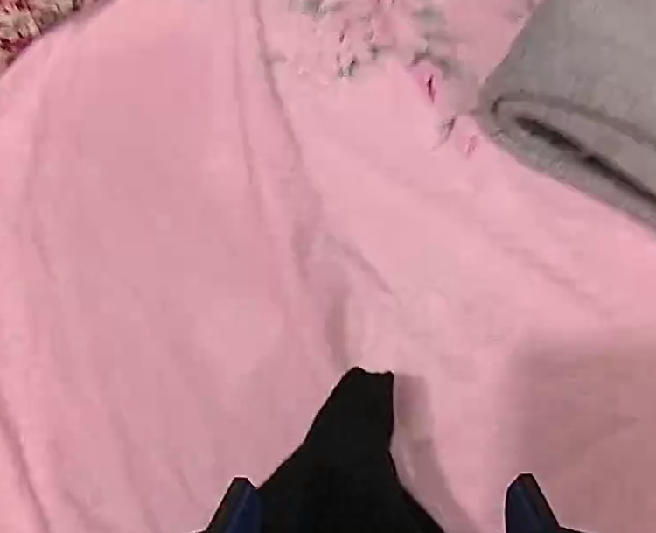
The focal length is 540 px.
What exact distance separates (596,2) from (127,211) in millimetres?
234

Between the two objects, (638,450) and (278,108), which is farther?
(278,108)

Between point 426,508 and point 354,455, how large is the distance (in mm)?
31

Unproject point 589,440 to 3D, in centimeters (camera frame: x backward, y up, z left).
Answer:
(-16.8, -6.0, -9.3)

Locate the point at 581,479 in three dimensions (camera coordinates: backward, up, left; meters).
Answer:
(-0.161, -0.072, -0.088)

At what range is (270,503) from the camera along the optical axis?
15.9cm

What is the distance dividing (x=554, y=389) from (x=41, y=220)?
254 millimetres

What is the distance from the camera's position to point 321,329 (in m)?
0.203

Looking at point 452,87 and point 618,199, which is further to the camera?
point 452,87

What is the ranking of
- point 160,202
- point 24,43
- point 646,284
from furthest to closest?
1. point 24,43
2. point 160,202
3. point 646,284

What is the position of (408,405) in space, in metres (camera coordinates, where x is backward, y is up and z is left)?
(-0.184, -0.049, -0.028)

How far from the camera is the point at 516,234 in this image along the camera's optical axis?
0.212 metres

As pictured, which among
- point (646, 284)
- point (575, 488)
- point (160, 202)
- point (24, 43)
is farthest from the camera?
point (24, 43)

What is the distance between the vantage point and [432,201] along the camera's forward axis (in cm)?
22.5

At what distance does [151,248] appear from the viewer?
0.234m

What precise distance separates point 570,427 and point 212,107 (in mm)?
230

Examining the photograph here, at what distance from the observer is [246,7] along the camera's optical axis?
316 mm

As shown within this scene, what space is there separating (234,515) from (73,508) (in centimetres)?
11.9

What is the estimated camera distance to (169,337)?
20.9 centimetres

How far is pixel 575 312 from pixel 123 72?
0.288 meters

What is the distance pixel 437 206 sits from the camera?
0.223m

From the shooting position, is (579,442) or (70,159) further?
(70,159)

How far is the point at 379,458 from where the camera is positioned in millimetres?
162
